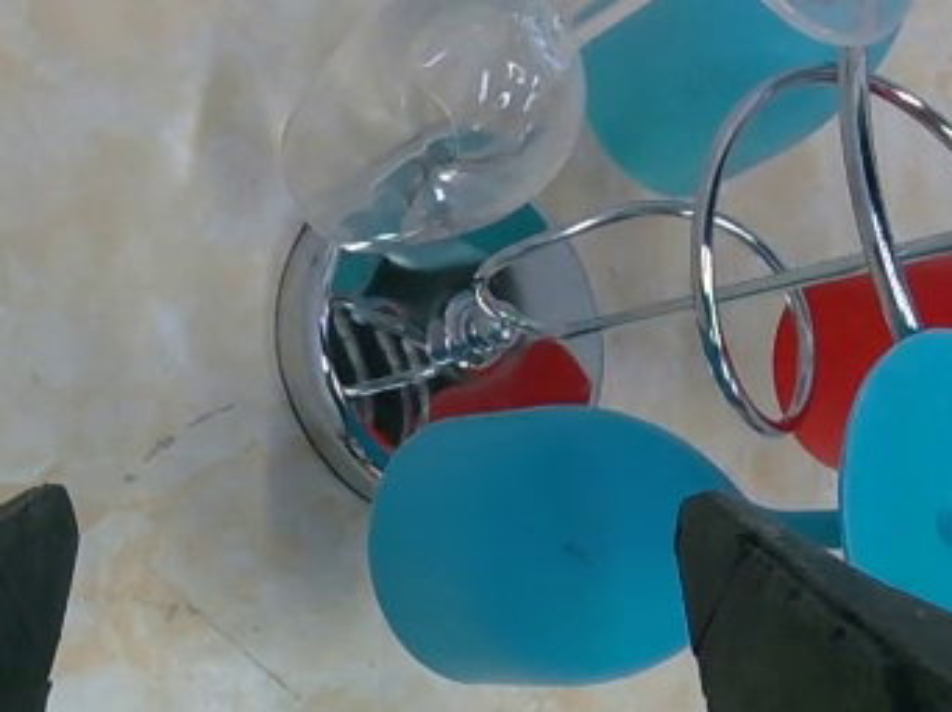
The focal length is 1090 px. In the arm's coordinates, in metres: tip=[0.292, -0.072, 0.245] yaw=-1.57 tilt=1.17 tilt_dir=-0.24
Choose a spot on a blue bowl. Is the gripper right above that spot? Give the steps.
Blue bowl: at (538, 540)
Where the gripper would land: (25, 589)
Offset right in the image: about 0.090 m
Offset up in the image: about 0.008 m
Image right, in the arm's axes = (cos(yaw), sin(yaw)) = (cos(-1.57), sin(-1.57)) = (0.001, -1.000)
Image up, in the arm's axes = (-sin(yaw), cos(yaw)) = (1.000, 0.001)
Move = offset right * image right + offset up * image up = 0.090 * (0.001, -1.000) + 0.008 * (1.000, 0.001) = (0.008, -0.090) m
Target = tip + move = (0.292, -0.072) + (0.008, -0.090) = (0.300, -0.162) m
Distance to move = sqrt(0.008^2 + (-0.090)^2) = 0.090 m
Lined up (within 0.02 m)? 0.090 >= 0.02, so no
